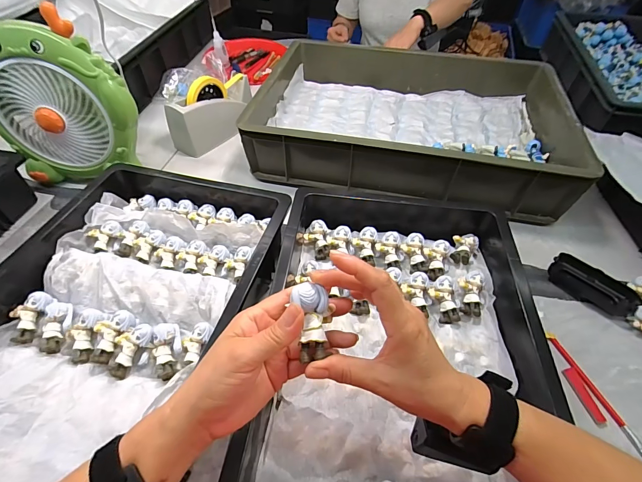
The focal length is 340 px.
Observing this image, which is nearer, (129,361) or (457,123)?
(129,361)

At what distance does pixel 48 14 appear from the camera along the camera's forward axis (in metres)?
0.46

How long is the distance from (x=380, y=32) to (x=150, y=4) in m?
0.69

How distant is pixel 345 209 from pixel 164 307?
11.65 inches

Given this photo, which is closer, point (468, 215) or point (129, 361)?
point (129, 361)

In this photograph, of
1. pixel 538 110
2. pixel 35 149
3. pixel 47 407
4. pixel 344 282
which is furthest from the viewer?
pixel 538 110

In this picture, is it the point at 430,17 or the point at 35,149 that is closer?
the point at 35,149

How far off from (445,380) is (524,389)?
7.78 inches

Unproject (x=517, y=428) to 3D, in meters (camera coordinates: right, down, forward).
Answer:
(0.147, 0.140, 0.253)

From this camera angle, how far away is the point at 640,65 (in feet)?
2.60

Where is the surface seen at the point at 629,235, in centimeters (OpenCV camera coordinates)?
(49.4, -0.8, 54.2)

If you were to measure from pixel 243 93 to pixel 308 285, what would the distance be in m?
0.62

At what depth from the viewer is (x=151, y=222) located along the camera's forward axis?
0.52 metres

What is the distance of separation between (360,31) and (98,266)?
1.13m

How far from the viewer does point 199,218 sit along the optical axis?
52.0 cm

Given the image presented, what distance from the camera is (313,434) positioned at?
1.138ft

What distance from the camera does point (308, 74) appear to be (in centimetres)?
84.5

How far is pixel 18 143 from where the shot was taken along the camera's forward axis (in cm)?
57.0

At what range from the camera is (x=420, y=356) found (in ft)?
0.81

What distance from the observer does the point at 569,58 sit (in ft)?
2.64

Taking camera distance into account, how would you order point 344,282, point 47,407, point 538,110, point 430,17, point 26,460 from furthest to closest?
point 430,17
point 538,110
point 47,407
point 26,460
point 344,282

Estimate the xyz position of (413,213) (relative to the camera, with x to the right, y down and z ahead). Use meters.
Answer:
(0.150, -0.044, 0.548)

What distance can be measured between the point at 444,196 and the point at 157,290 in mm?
475
